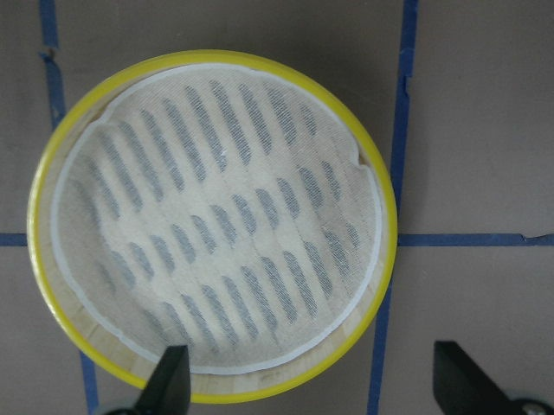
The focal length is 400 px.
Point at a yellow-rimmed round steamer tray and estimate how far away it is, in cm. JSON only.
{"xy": [212, 233], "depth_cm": 28.2}
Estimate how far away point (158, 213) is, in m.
0.28
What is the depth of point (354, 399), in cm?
34.6
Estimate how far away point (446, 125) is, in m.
0.29
